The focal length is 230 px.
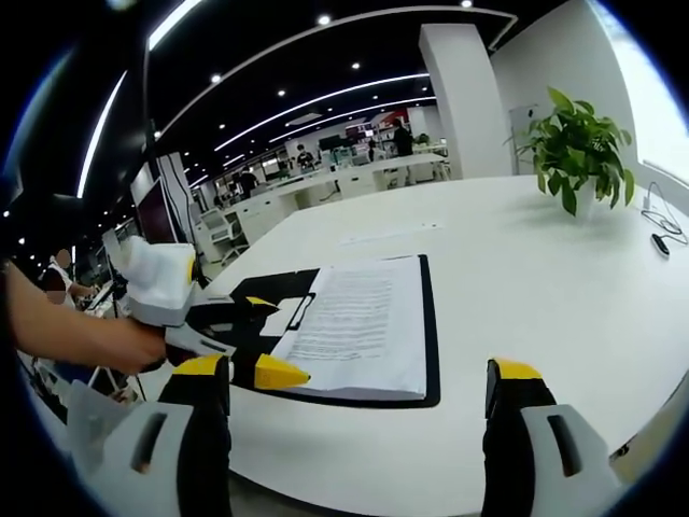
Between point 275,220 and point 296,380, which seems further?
point 275,220

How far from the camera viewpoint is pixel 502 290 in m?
0.295

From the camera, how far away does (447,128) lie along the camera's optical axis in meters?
2.363

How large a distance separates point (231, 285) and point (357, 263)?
0.375 metres

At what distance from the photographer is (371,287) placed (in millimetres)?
388

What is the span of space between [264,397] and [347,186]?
93.49 inches

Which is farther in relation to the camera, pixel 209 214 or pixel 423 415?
pixel 209 214

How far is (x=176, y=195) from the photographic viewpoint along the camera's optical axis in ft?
11.298

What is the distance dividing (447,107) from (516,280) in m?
2.708

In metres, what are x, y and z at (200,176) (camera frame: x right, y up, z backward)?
(-4.129, 2.384, -4.816)

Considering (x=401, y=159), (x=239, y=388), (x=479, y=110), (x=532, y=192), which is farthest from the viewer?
(x=401, y=159)

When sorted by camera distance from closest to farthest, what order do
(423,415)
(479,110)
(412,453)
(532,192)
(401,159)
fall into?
(412,453) → (423,415) → (532,192) → (479,110) → (401,159)

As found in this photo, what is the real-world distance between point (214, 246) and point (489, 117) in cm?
419.3

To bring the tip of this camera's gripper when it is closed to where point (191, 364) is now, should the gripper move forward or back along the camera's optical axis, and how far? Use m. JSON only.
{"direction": "back", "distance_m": 0.048}

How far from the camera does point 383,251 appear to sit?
1.700 feet

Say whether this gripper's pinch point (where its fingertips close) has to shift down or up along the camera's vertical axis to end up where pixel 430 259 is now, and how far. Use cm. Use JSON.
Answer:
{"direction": "up", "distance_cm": 7.2}

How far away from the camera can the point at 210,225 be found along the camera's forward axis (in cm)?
295.2

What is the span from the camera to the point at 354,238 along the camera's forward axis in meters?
0.635

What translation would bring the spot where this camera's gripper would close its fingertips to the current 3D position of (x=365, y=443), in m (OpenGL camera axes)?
(0.008, -0.111, -0.044)

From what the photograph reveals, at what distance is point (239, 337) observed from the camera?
0.364 m

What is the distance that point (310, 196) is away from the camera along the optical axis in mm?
3434

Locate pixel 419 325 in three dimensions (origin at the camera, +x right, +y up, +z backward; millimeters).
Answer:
(85, -80, -278)

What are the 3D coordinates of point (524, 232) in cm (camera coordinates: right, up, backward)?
(40.2, 7.5, -41.9)

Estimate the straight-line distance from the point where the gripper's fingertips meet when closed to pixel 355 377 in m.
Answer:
0.121

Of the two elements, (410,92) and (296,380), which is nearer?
(296,380)

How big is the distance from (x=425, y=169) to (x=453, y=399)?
5054mm

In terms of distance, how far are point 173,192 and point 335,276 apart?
4.892 m
